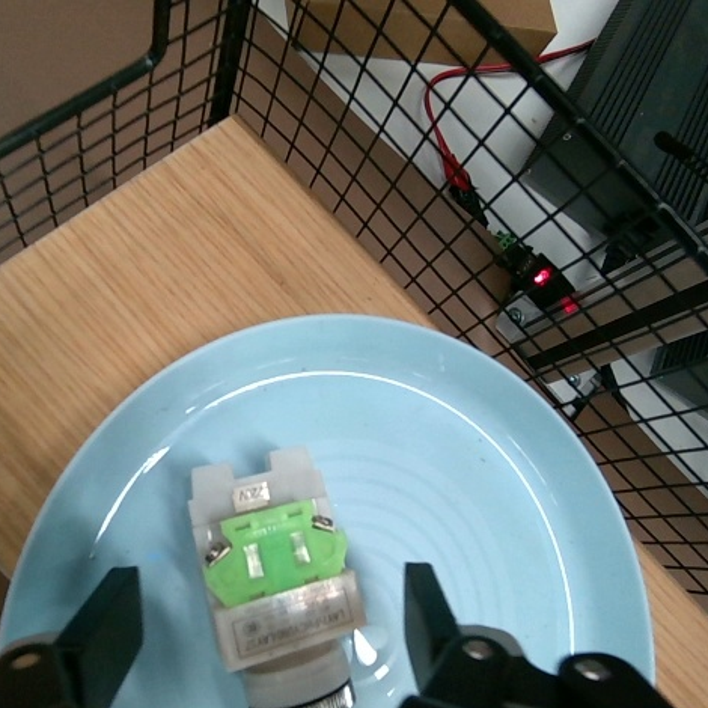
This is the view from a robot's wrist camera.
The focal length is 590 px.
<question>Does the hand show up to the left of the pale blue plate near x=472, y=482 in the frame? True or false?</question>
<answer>True</answer>
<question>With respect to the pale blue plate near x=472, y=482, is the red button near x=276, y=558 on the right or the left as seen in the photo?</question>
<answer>Left</answer>
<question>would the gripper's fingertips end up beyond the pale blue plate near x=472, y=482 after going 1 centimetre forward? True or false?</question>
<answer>False</answer>
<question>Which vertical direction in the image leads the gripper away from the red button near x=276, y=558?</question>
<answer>Down</answer>
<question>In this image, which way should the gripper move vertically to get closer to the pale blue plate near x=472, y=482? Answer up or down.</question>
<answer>Up</answer>
